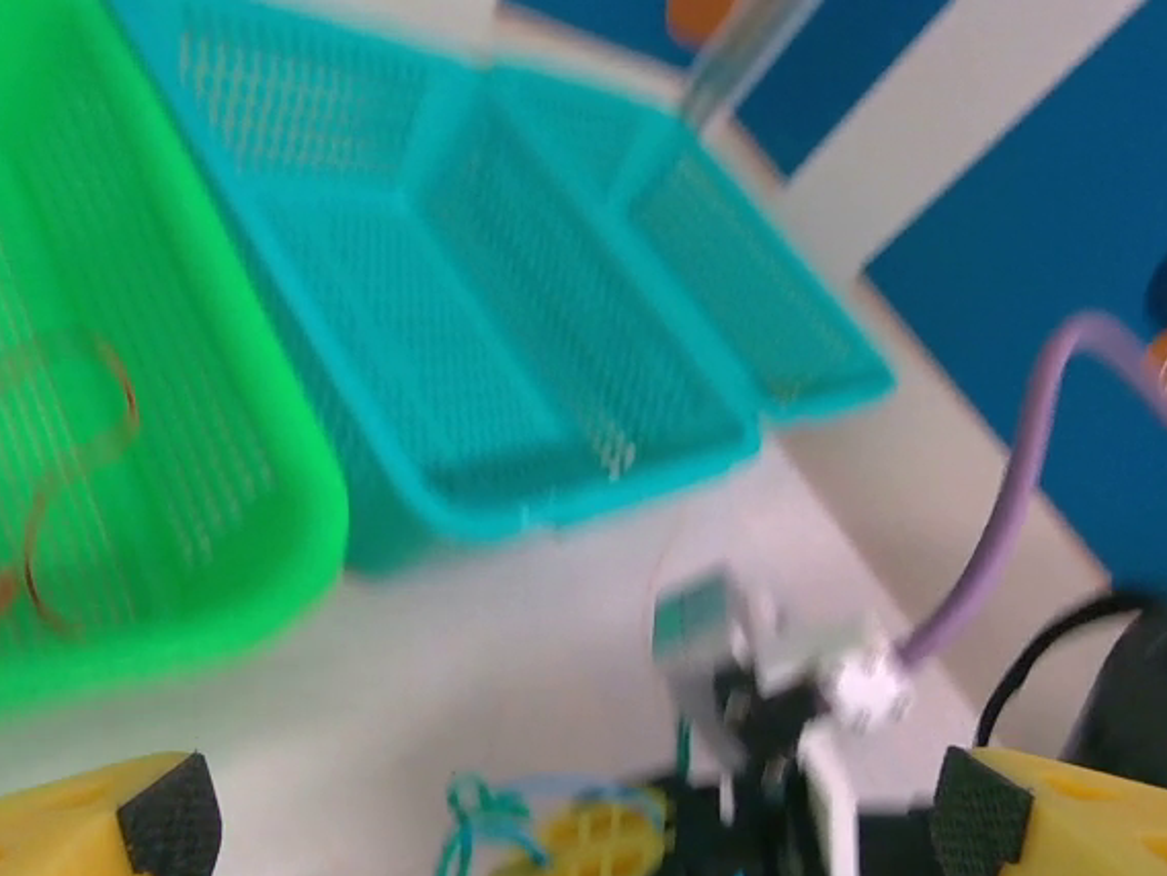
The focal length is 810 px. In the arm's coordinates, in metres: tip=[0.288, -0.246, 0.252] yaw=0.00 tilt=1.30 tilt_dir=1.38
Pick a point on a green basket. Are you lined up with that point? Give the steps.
Green basket: pixel (72, 257)
Going straight down, the gripper lands: below the image
Error right in the image ≈ -0.140 m
Error up in the image ≈ 0.294 m
Image right, in the arm's axes = (cos(yaw), sin(yaw)) = (cos(0.00), sin(0.00)) = (1.000, 0.000)
Image up, in the arm's axes = (-sin(yaw), cos(yaw)) = (0.000, 1.000)
Move = error right × image right + error up × image up = -0.140 × (1.000, 0.000) + 0.294 × (0.000, 1.000) = (-0.140, 0.294) m
Goal = tip + move = (0.288, -0.246) + (-0.140, 0.294) = (0.148, 0.048) m
Distance to move = √((-0.140)² + 0.294²) = 0.326 m
Lined up (within 0.02 m)? 0.326 ≥ 0.02, so no
